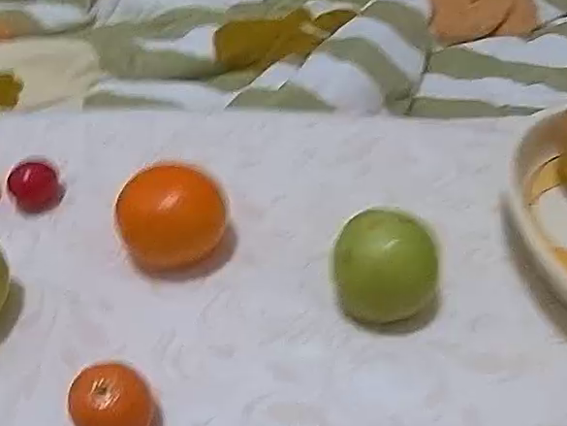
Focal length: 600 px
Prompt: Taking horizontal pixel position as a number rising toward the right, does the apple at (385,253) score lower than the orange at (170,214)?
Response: no

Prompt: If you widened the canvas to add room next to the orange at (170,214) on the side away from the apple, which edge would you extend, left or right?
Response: left

